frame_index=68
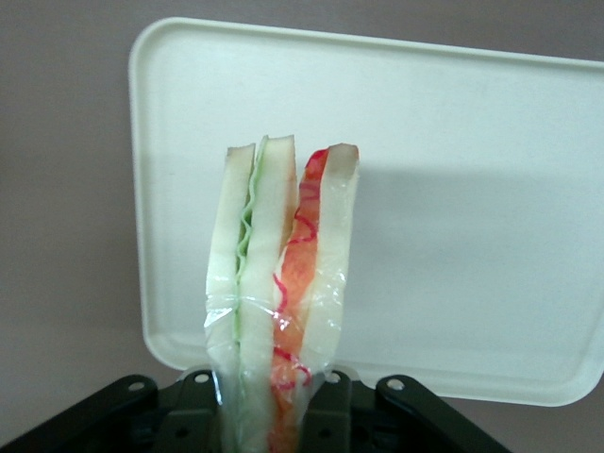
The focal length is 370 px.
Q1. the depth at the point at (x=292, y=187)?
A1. 12.3cm

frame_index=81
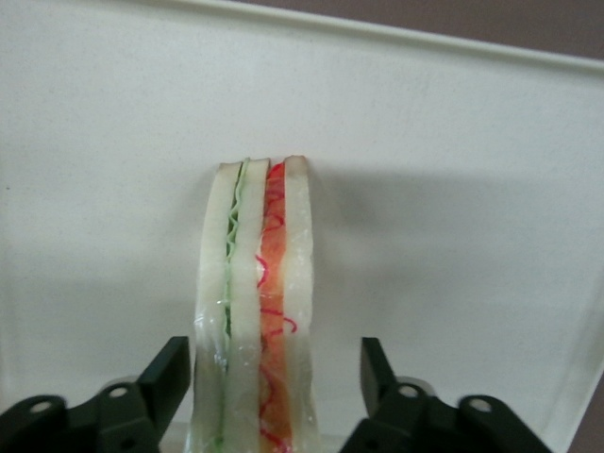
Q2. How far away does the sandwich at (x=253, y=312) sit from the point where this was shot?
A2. 13.6cm

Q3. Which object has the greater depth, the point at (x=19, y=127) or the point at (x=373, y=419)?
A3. the point at (x=19, y=127)

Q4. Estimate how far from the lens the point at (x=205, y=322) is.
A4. 13.6cm

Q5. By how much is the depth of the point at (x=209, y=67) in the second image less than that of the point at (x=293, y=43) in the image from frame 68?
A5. 5.9cm

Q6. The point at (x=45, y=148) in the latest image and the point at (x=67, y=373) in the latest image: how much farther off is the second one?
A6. 4.2cm

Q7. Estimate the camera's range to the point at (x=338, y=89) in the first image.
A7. 24.4cm

